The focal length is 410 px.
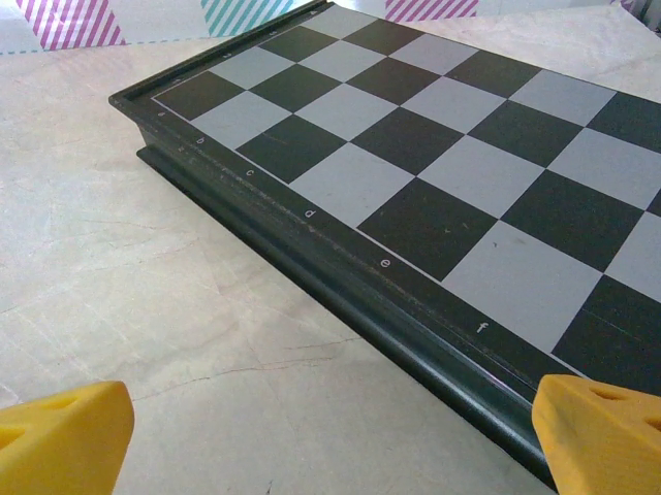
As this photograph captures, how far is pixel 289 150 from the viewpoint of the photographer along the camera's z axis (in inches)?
7.72

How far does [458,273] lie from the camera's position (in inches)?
5.71

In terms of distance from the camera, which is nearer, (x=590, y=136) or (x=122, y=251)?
(x=590, y=136)

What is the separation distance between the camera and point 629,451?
0.066 meters

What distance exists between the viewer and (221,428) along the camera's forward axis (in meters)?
0.155

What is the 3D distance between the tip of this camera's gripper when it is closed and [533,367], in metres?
0.068

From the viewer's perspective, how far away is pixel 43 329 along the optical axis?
0.187 meters

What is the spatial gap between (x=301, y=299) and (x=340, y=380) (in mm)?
43

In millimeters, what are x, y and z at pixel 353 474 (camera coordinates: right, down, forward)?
(10, 80, 143)

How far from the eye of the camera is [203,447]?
0.497 ft

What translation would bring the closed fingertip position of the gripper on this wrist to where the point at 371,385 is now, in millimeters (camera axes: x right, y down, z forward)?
(17, 20, 70)

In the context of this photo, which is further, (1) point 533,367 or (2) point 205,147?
(2) point 205,147

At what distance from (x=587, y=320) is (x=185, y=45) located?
39.3 centimetres

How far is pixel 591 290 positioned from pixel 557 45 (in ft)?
0.922

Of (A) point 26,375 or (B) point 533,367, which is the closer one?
(B) point 533,367

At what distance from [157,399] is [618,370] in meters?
0.164

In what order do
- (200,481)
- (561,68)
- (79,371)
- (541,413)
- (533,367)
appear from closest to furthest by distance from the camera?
(541,413) → (533,367) → (200,481) → (79,371) → (561,68)

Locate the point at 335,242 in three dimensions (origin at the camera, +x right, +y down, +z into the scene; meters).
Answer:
(0.004, -0.002, 0.160)

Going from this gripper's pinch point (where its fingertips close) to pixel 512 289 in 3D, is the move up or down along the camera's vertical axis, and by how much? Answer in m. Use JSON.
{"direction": "up", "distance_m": 0.021}

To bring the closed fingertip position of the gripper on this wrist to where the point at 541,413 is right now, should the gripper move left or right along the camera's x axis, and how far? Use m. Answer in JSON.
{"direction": "right", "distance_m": 0.048}

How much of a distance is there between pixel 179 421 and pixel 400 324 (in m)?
0.096

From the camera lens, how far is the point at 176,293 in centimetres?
19.6

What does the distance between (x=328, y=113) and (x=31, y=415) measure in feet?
0.595

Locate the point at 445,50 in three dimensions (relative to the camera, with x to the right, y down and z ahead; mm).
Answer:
(74, -124, 250)

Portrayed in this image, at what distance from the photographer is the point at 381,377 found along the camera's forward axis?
0.164 metres

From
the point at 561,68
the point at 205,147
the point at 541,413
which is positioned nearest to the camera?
the point at 541,413

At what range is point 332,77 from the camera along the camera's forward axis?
9.31 inches
